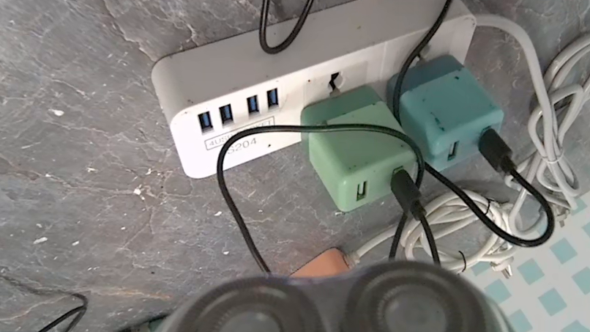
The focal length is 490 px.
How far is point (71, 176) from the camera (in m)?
0.240
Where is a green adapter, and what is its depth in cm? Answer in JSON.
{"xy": [356, 160], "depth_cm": 21.6}
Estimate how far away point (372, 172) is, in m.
0.217
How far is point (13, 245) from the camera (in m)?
0.256
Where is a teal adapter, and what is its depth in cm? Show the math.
Location: (449, 111)
Edge pixels: (410, 70), (477, 151)
Span in the image = √((477 − 410)² + (151 − 70)²) = 105 px
Physical span ≈ 5.0 cm
Depth = focal length × physical span ÷ span in the image = 490 × 5.0 ÷ 105 = 23.3 cm
